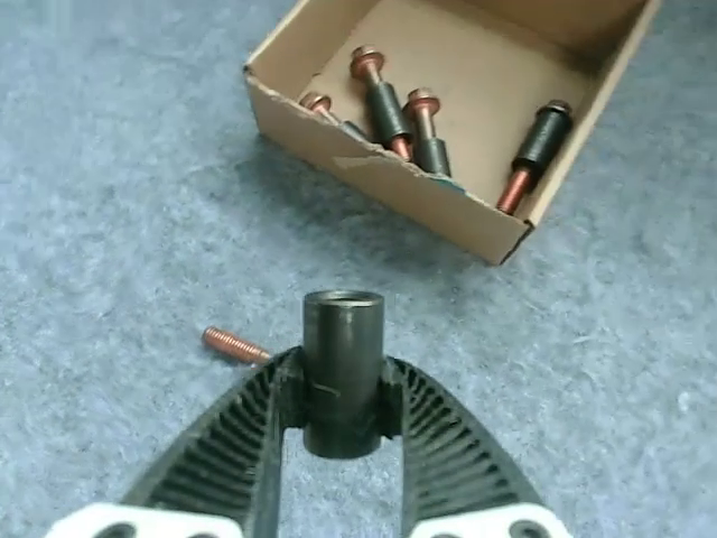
> Work out how far the cardboard box near (387, 185) is from the camera's viewpoint. Measure in inches. Roughly is fine. Digits only.
10
> 6.1 inches — is the loose copper bolt near (233, 343) closer than that to the camera?
No
> Could you check if the point at (485, 466) is closer to the camera than 7.4 inches?
Yes
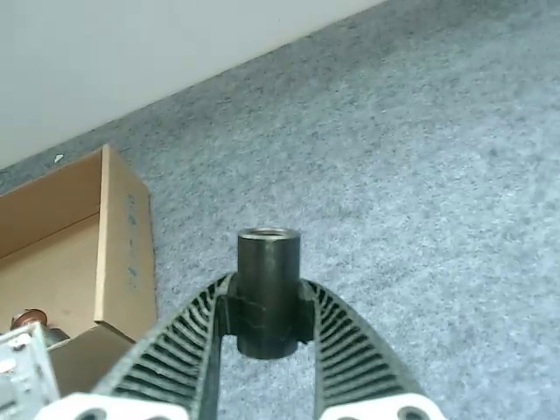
> Work out how far the sleeve near (268, 262) is from the camera's viewpoint. Measure in inches. Roughly is fine. Digits only.
4
> 30 inches — is the point at (60, 56) closer than that to the camera?
Yes
> Could you check if the point at (70, 147) is closer to the camera than 40 inches?
Yes
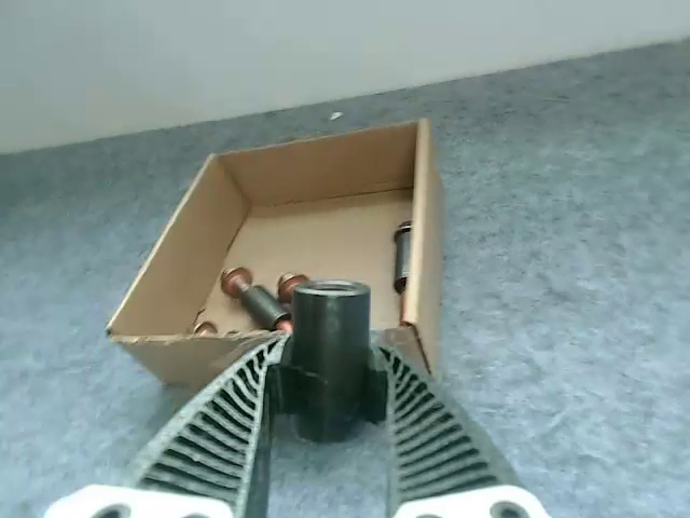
> Work out how far the black sleeve near (327, 355) is from the camera's viewpoint. Measure in inches. Roughly is fine. Digits only.
4
> 7.2 inches — is the point at (299, 257) closer than that to the camera?
No
> Could you check if the point at (474, 302) is closer to the camera than 20 inches?
Yes
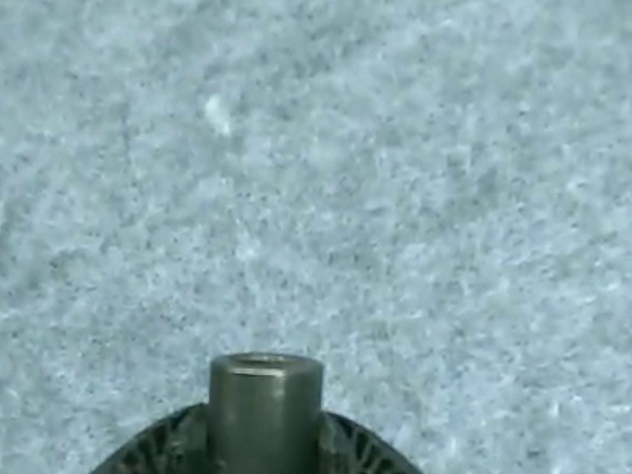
> Work out how far the point at (149, 43) is from the camera's viewpoint. Measure in inches. Roughly is fine. Digits only.
7
> 10 inches — is the point at (353, 102) closer than that to the camera?
Yes
> Could you check if the point at (292, 374) is closer to the camera than 2 inches?
No
